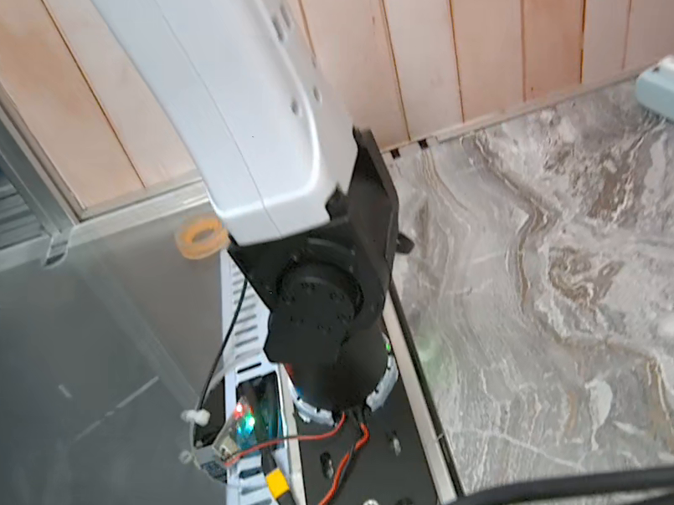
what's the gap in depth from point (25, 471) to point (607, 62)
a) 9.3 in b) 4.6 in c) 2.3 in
a
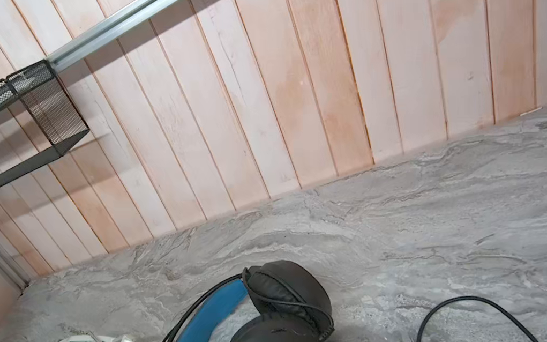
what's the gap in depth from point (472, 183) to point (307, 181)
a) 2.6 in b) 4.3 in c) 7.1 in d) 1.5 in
c
